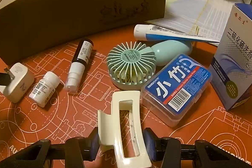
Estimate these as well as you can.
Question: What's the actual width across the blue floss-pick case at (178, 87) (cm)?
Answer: 5.5 cm.

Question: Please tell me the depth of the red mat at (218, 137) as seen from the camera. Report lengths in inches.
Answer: 6.4 in.

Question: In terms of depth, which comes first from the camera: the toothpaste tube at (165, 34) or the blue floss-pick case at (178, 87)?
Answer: The blue floss-pick case.

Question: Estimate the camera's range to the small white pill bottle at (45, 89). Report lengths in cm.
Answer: 19.6 cm.

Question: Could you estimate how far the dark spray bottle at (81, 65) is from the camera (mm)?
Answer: 217 mm.

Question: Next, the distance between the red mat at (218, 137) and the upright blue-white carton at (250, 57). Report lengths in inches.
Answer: 4.0 in.

